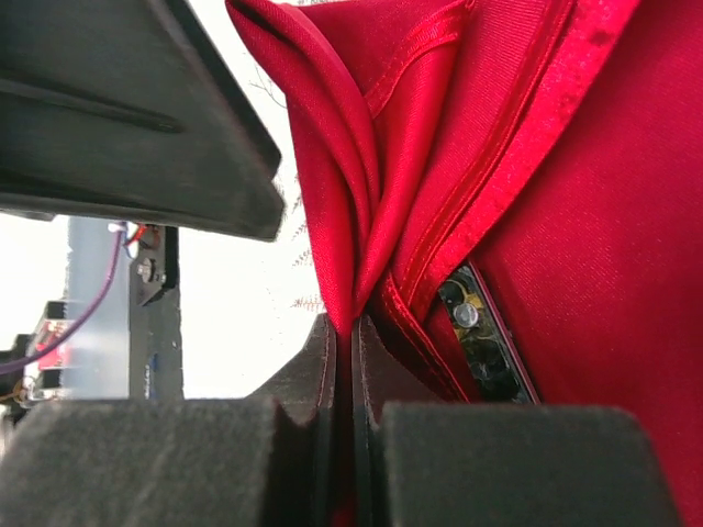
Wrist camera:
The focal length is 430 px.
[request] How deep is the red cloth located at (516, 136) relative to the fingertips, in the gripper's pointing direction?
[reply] About 1.2 centimetres, forward only.
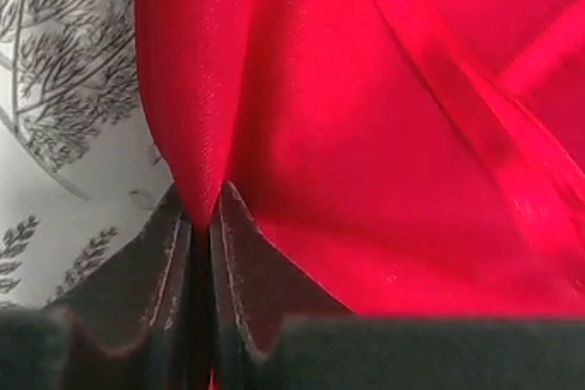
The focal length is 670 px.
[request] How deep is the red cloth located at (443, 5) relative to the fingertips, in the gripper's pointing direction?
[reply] About 4.0 centimetres, forward only.
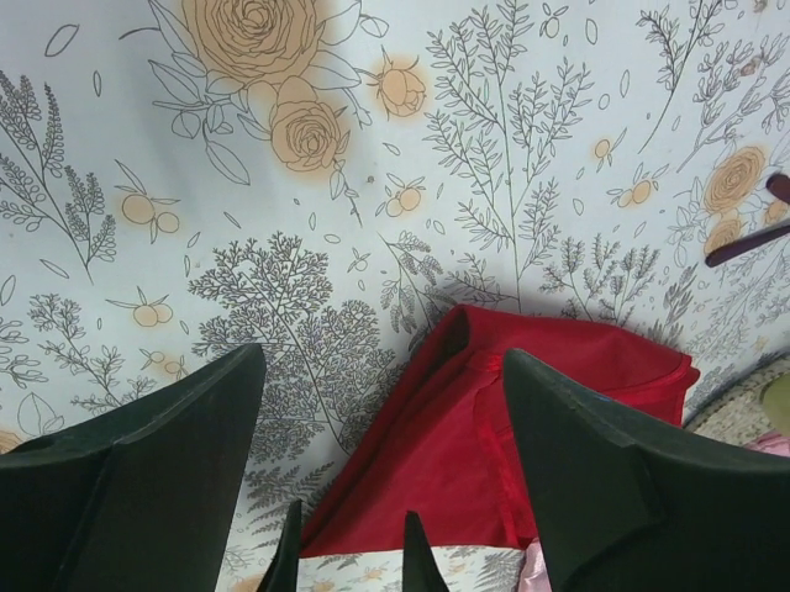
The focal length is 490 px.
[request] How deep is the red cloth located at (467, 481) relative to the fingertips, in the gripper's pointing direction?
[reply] About 4.4 centimetres, forward only.
